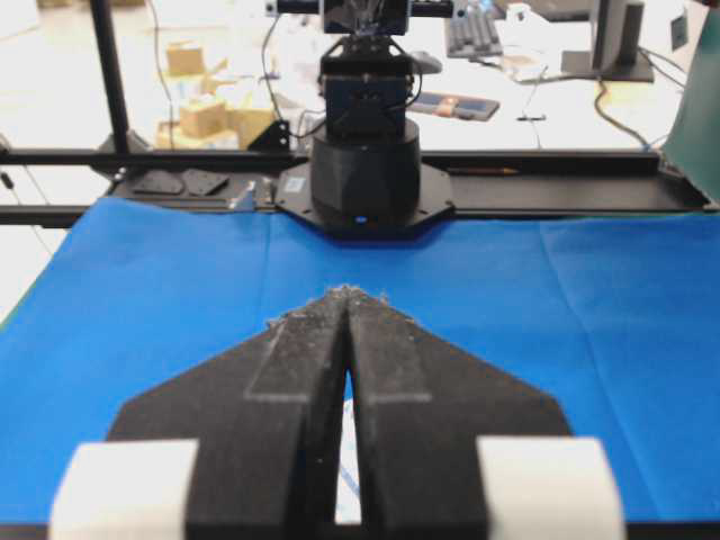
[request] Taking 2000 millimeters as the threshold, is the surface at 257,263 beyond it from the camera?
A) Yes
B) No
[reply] B
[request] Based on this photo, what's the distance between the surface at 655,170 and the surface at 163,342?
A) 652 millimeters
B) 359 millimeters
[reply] A
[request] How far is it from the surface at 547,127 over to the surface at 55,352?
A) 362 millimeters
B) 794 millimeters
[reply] B
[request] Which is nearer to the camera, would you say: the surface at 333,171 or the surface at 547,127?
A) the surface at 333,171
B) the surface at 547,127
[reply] A
